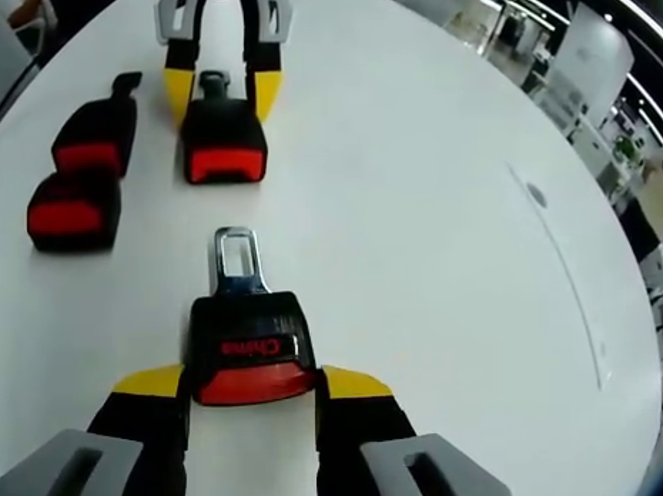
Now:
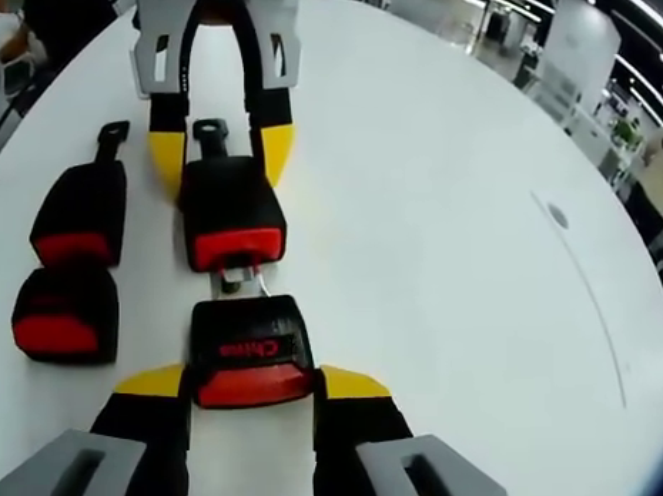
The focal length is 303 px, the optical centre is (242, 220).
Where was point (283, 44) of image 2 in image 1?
[278, 9]
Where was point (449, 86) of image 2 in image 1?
[446, 71]
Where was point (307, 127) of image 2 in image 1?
[299, 85]
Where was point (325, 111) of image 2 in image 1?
[320, 76]
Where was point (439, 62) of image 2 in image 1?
[441, 50]
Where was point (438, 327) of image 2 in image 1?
[406, 255]
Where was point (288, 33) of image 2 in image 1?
[283, 0]
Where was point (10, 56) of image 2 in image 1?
[19, 22]
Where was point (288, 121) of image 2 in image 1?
[277, 69]
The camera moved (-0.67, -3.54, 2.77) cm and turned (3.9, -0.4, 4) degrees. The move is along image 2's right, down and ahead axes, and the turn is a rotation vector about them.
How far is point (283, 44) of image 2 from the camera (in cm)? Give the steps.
Match in image 1: (278, 9)
Lens distortion: too large to triangulate
Depth ≈ 15.7 cm
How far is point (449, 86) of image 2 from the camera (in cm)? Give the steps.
Match in image 1: (446, 71)
Lens distortion: too large to triangulate
Depth ≈ 41.4 cm
